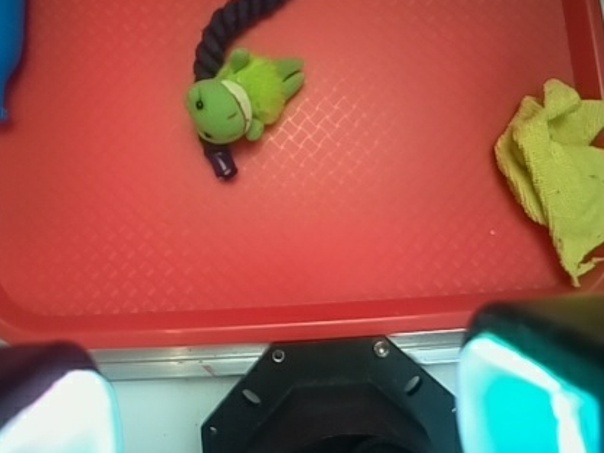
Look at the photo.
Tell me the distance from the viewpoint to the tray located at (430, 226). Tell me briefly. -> The tray located at (430, 226) is at a depth of 12.2 in.
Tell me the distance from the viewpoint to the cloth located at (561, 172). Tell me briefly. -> The cloth located at (561, 172) is at a depth of 11.6 in.
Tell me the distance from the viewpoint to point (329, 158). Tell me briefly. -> Point (329, 158) is at a depth of 12.2 in.
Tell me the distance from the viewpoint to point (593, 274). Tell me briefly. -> Point (593, 274) is at a depth of 12.0 in.
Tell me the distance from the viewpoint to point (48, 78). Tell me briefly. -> Point (48, 78) is at a depth of 12.1 in.
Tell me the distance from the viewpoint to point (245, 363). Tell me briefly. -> Point (245, 363) is at a depth of 12.2 in.
